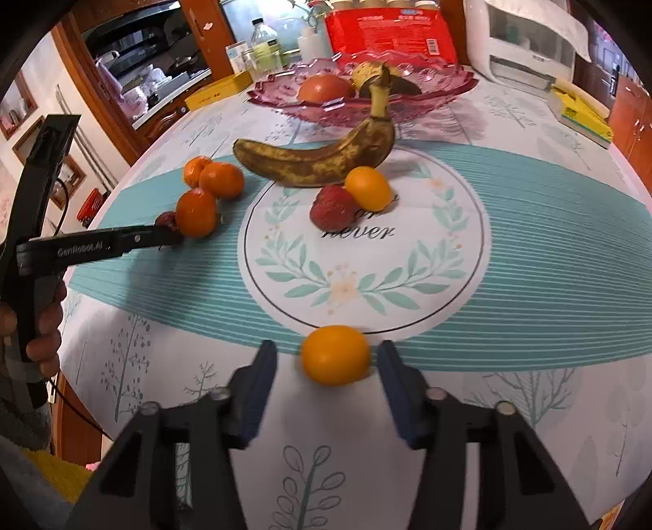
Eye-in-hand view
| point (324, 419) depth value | 12.2cm. |
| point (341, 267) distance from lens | 16.7cm. |
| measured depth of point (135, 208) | 29.3cm. |
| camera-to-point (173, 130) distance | 47.1cm. |
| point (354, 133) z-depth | 15.9cm. |
